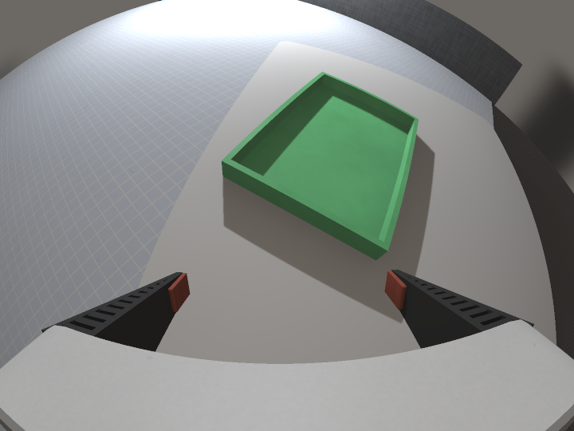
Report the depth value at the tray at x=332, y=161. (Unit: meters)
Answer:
The tray at x=332, y=161 sits about 0.206 metres away.
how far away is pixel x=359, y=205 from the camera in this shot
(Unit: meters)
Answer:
It's 0.187 metres away.
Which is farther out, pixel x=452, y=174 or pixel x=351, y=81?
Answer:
Pixel x=351, y=81 is further away.
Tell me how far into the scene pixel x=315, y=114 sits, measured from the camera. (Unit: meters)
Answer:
Depth: 0.239 metres.
